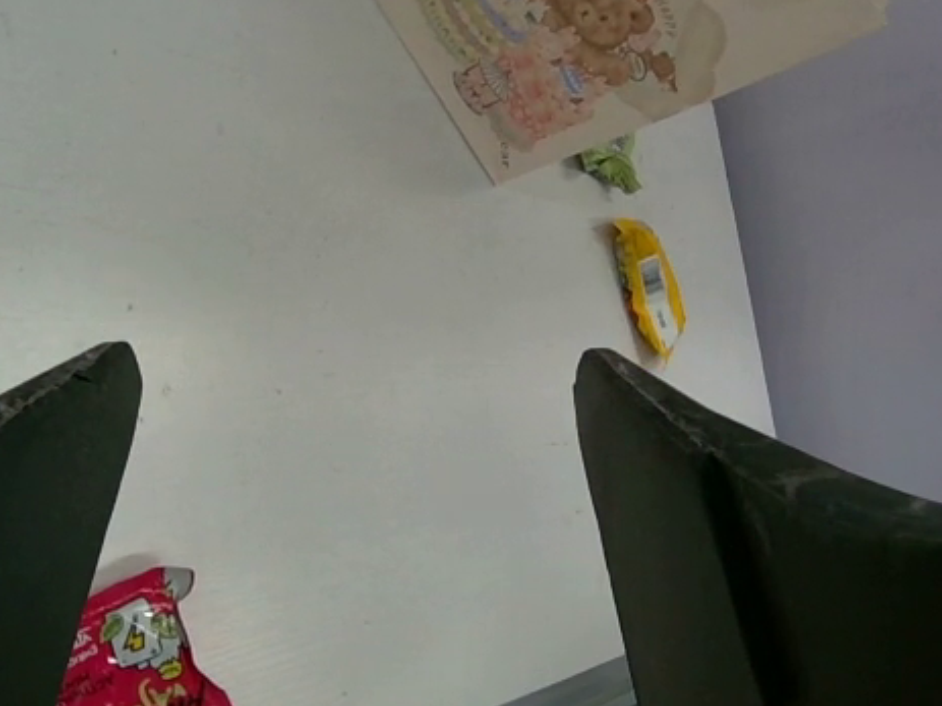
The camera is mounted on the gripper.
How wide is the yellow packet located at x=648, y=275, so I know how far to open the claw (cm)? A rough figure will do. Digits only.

5

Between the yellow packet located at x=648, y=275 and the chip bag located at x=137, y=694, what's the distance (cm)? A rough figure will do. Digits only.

49

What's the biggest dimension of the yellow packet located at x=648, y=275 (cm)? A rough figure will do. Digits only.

12

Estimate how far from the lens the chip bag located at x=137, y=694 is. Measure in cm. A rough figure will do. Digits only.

35

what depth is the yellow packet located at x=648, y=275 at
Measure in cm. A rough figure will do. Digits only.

67

